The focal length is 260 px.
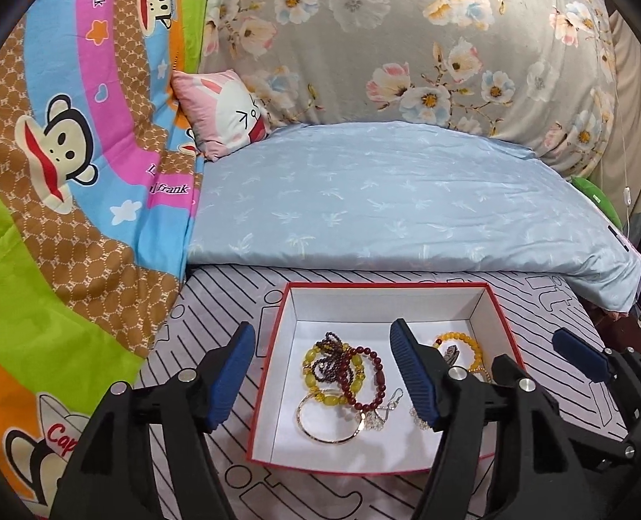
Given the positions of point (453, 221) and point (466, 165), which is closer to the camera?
point (453, 221)

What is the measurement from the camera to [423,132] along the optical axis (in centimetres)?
86.2

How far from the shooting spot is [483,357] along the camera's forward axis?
0.233 m

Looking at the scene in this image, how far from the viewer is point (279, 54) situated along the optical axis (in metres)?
0.740

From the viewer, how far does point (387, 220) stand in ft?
1.334

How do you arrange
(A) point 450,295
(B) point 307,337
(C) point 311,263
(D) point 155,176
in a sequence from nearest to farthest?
(A) point 450,295, (B) point 307,337, (C) point 311,263, (D) point 155,176

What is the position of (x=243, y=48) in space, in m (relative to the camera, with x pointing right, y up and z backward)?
(-0.304, 0.834, -0.720)

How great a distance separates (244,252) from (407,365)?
312mm

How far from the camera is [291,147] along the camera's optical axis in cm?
77.1

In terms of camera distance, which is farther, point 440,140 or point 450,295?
point 440,140

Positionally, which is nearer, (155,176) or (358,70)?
(155,176)

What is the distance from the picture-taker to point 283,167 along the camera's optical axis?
0.622 m

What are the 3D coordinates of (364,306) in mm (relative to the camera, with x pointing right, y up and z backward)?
(49, -52, -279)

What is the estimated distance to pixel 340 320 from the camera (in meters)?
0.295

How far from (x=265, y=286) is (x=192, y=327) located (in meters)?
0.117

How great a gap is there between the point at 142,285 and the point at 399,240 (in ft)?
1.342

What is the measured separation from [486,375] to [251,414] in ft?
0.822

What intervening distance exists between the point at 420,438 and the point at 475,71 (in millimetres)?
1148

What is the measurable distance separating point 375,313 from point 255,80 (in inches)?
39.84

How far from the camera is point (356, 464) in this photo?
17.1 centimetres

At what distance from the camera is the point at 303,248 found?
1.175ft

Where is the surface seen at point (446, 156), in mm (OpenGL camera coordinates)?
(404, 331, -701)

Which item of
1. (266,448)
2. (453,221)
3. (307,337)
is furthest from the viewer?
(453,221)
